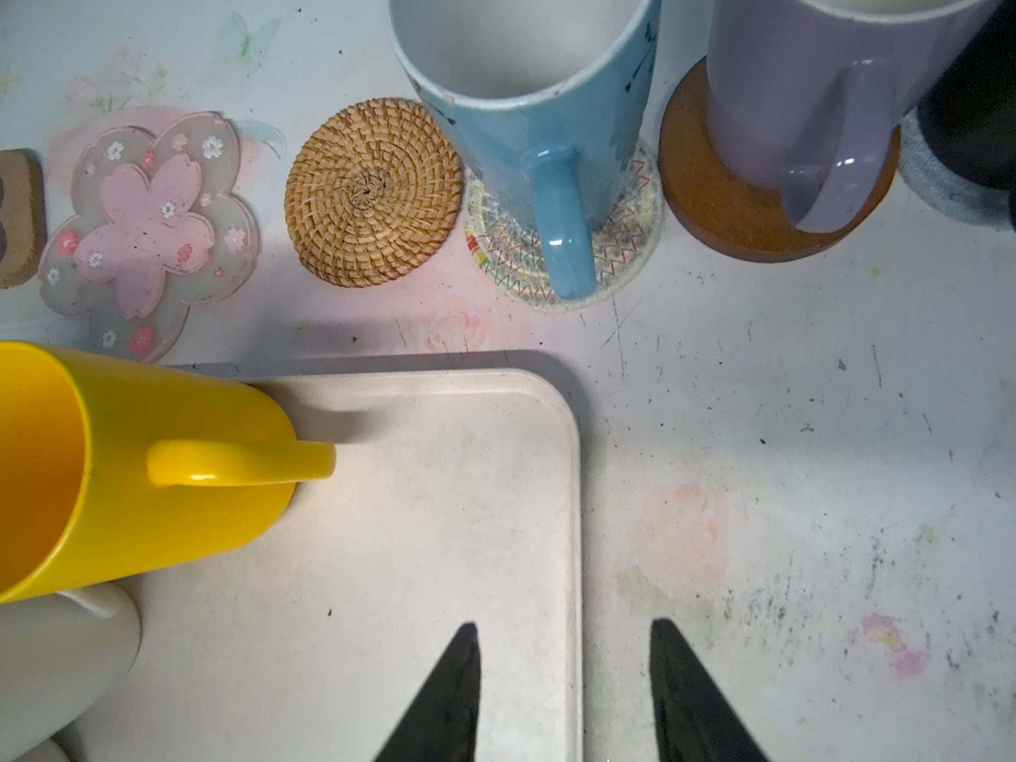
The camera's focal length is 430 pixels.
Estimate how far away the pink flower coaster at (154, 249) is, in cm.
27.1
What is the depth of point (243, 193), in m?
0.267
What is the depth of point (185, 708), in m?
0.224
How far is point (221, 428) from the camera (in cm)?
17.9
